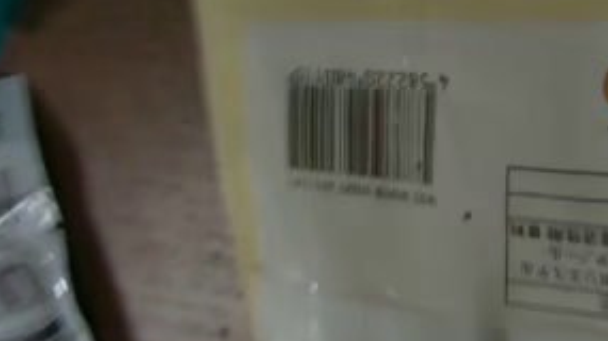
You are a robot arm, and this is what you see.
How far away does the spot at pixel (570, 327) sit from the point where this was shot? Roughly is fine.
Its depth is about 9 cm.
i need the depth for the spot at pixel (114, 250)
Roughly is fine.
Its depth is about 19 cm.
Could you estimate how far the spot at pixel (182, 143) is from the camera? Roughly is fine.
It's about 16 cm away.
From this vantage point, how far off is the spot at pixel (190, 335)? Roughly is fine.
19 cm from the camera.
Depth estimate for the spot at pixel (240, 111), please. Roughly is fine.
It's 12 cm away.
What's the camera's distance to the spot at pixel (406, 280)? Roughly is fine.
About 10 cm.
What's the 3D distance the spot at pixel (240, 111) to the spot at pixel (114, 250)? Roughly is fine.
Somewhere around 9 cm.
